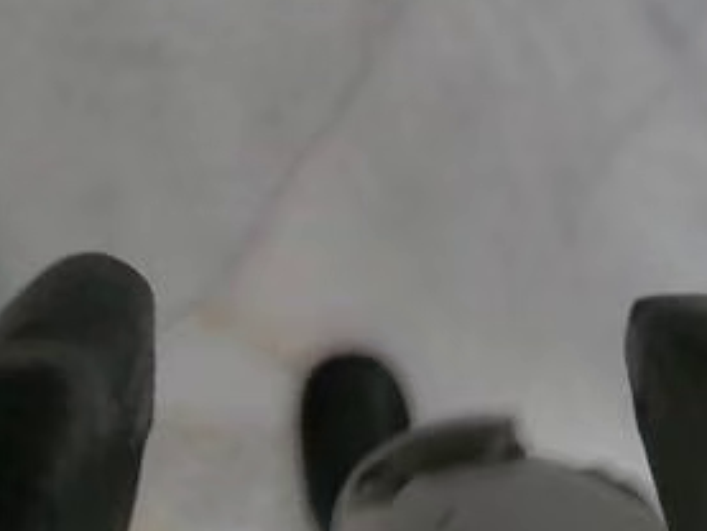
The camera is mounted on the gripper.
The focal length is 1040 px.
1. Could you estimate how far the point at (149, 363) is from the camera?
roughly 9.8 cm
2. How far from the camera would you say the point at (437, 118) is?
roughly 63.5 cm
3. The point at (88, 187) is how far from the point at (276, 379)?
roughly 16.3 cm
4. Find the depth of the point at (276, 379).
roughly 63.5 cm
5. What's the length of the vector from the point at (154, 164) to the point at (608, 271)?
roughly 28.6 cm
6. What's the camera's distance to the point at (608, 271)?
roughly 64.7 cm
